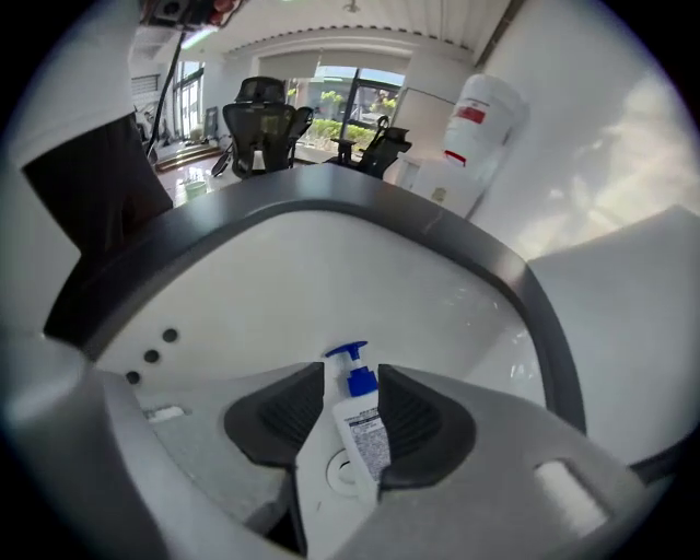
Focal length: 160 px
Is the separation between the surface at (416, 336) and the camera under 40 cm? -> Yes
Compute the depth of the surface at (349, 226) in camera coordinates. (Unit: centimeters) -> That's 17.2 cm.
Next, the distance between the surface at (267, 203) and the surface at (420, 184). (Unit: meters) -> Roughly 0.734 m.
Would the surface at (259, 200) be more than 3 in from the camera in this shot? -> Yes
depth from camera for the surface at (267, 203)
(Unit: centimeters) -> It's 14.5 cm away.
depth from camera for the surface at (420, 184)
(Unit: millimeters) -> It's about 648 mm away.
